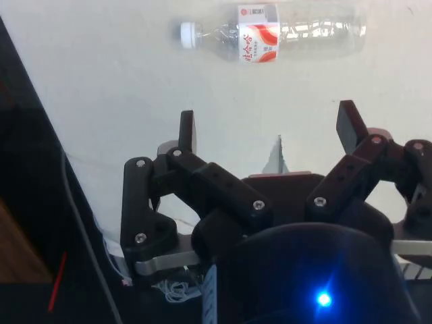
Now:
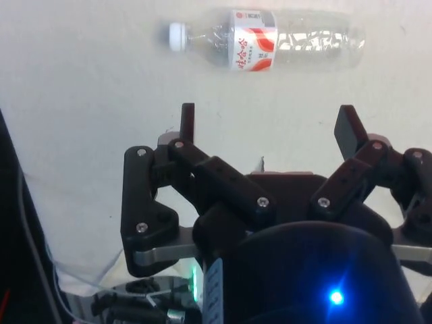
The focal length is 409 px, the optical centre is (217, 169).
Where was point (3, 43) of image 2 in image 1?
[38, 47]
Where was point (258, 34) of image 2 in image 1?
[262, 29]
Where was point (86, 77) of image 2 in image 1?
[112, 73]
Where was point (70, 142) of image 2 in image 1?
[104, 129]
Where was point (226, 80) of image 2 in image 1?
[238, 68]
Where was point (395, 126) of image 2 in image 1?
[407, 102]
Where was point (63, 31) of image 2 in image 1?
[89, 34]
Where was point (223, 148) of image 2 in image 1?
[238, 130]
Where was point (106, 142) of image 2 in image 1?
[135, 127]
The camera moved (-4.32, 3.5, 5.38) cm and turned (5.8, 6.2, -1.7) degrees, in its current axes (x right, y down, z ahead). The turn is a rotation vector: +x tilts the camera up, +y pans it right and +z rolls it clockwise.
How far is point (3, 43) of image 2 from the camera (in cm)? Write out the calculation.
Match in image 1: (38, 47)
Lens distortion: small
Without the rotation = (38, 47) rotated by (-5.8, -6.2, 1.7) degrees = (-9, 80)
Shift in y = 80 - 43 = 37 px
Pixels from centre = 80 - 169 = -89 px
Depth = (focal length * move down - pixels from centre * move ahead) / shift = (409 * 3.5 - (-89) * 5.38) / 37 = (1431.5 - (-478.82)) / 37 = 1910.32 / 37 = 51.6 cm
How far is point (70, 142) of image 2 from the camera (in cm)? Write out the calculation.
Match in image 1: (104, 129)
Lens distortion: small
Without the rotation = (104, 129) rotated by (-5.8, -6.2, 1.7) degrees = (56, 166)
Shift in y = 166 - 142 = 24 px
Pixels from centre = 166 - 169 = -3 px
Depth = (focal length * move down - pixels from centre * move ahead) / shift = (409 * 3.5 - (-3) * 5.38) / 24 = (1431.5 - (-16.14)) / 24 = 1447.64 / 24 = 60.3 cm
